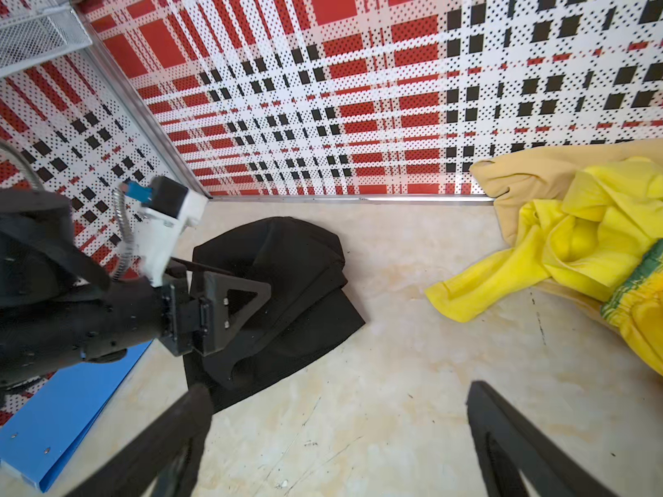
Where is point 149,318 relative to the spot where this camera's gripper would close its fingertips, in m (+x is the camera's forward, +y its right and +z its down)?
(0.152, -0.159, 0.008)

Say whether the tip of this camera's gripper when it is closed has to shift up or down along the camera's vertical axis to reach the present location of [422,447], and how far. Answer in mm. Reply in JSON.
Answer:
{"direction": "down", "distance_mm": 154}

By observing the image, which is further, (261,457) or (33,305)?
(261,457)

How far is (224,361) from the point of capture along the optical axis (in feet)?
1.198

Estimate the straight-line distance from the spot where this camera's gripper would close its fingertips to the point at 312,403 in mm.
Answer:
307

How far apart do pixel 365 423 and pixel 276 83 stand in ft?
1.815

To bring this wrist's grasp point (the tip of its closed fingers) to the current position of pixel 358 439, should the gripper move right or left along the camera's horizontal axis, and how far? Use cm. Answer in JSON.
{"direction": "right", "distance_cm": 2.9}

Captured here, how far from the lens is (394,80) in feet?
1.526

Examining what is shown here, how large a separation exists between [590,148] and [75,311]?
65.2 cm

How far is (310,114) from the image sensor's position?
0.563 m

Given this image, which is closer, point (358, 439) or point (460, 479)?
point (460, 479)

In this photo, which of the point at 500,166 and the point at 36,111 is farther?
the point at 36,111

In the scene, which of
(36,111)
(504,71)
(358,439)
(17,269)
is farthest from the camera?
(36,111)

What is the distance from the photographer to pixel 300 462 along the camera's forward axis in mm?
330

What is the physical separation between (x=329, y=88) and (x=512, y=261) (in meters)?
0.410

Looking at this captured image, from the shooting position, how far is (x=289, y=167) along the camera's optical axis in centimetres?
68.6

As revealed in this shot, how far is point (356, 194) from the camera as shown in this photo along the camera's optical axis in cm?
66.4

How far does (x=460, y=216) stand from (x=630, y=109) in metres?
0.264

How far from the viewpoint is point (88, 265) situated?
0.669ft

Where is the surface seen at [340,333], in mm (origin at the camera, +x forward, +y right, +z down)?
(393, 13, 111)

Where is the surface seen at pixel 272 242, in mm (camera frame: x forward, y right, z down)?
(400, -83, -8)

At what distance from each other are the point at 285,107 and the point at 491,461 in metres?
0.604

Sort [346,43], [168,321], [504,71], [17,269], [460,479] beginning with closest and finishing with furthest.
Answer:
[17,269] < [168,321] < [460,479] < [504,71] < [346,43]

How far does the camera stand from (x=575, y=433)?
0.272 metres

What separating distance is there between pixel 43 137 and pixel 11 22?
170mm

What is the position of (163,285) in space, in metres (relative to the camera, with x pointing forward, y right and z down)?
(0.257, -0.151, 0.031)

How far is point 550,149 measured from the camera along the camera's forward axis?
0.442 m
